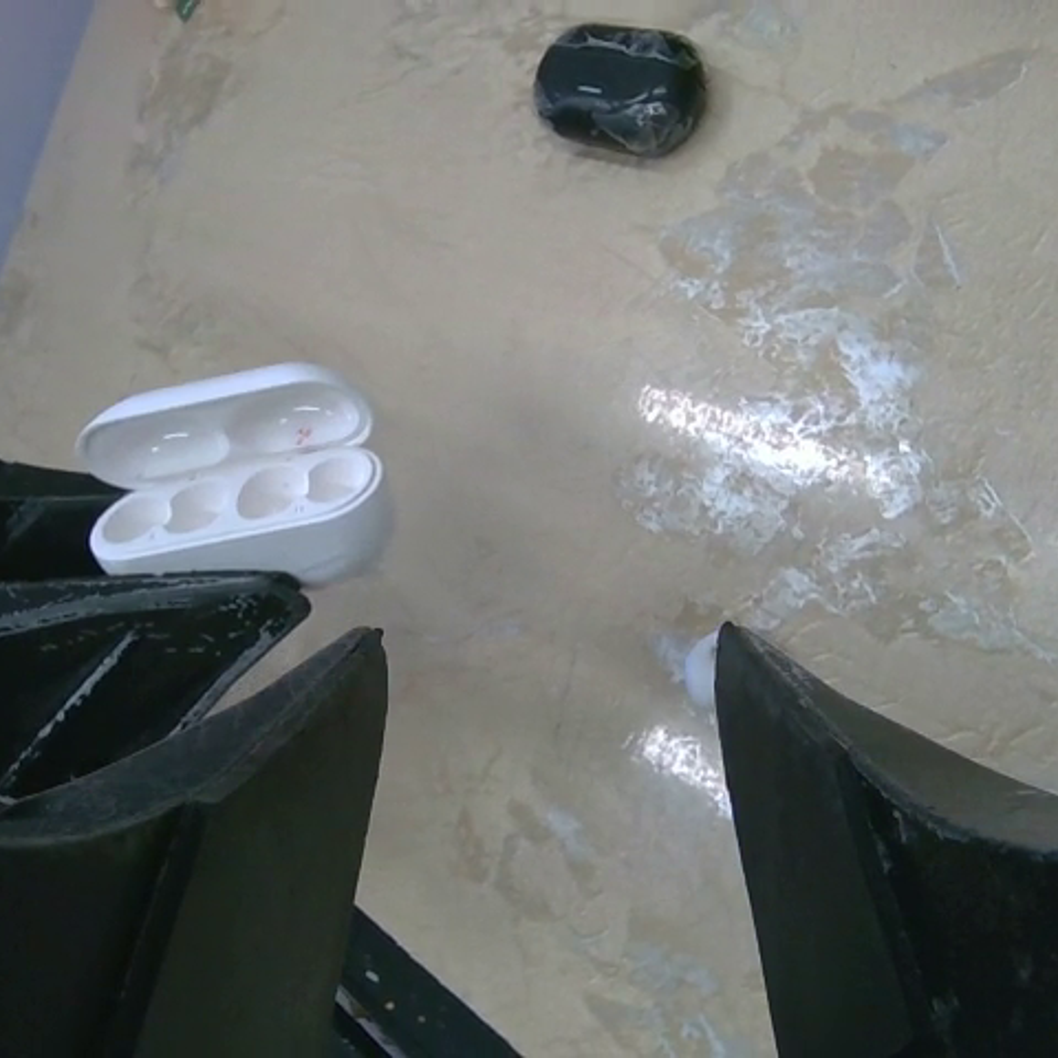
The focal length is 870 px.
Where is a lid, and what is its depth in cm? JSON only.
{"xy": [177, 430], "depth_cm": 18.5}
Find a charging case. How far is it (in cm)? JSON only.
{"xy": [245, 468], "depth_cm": 18.9}
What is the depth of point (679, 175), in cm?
29.6
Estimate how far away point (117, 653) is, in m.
0.185
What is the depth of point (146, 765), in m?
0.086
